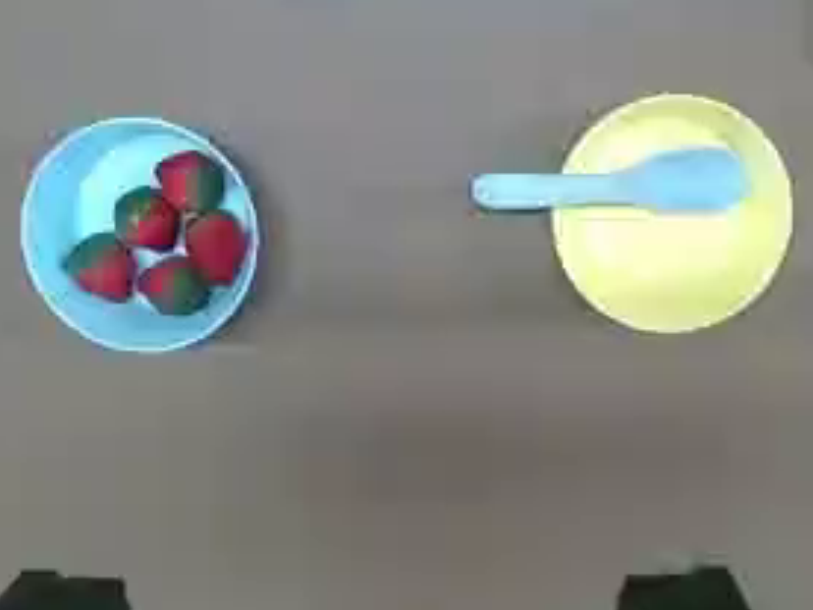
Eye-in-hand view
### Am I right that the blue bowl at column 75, row 190 is wider than 60 mm?
A. No B. Yes
B

